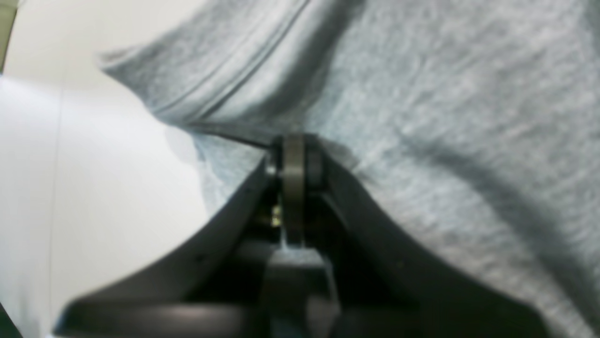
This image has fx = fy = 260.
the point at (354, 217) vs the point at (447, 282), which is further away The point at (354, 217).
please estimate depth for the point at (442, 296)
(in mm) ~48 mm.
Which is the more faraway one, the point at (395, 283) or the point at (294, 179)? The point at (294, 179).
